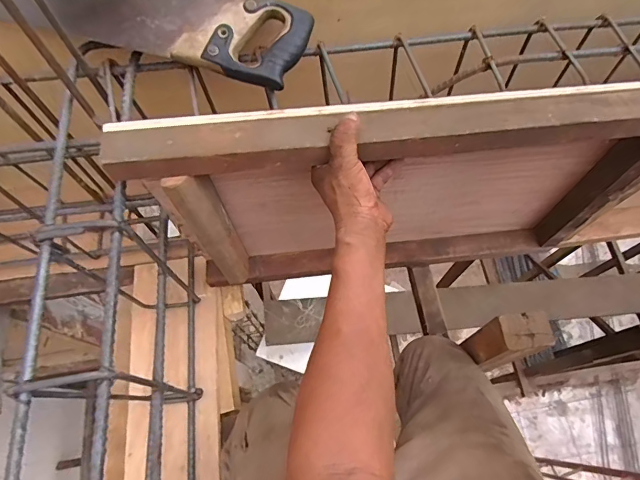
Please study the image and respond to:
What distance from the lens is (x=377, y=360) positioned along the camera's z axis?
14.15 inches

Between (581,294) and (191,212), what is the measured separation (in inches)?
75.98

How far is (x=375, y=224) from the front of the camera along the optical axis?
1.388 ft

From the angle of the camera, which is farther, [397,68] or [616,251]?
[616,251]

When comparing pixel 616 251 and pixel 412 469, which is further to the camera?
pixel 616 251

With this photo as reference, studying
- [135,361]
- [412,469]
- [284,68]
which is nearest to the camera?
[412,469]

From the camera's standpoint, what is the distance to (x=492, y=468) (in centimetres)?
47.0

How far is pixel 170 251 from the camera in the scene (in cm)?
80.8

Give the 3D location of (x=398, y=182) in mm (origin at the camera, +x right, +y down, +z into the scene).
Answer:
(117, -85, 600)

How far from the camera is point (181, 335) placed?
0.77 meters

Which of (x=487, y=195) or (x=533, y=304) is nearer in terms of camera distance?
(x=487, y=195)

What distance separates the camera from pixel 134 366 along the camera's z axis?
2.448ft

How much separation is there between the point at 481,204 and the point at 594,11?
13.33 inches

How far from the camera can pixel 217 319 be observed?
2.554 ft

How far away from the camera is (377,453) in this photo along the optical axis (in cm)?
31.4

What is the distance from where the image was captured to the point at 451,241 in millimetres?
772

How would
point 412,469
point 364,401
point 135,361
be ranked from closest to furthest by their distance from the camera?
point 364,401, point 412,469, point 135,361

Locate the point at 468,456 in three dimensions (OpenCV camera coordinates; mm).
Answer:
(177, 257, 477)

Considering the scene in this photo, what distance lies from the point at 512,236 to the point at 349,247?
48.5 cm

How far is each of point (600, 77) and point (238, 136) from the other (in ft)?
1.69

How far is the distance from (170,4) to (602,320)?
222.2cm

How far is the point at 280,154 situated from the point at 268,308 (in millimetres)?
1494

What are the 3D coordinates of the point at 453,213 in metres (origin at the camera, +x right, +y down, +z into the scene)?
(0.229, -0.046, 0.691)
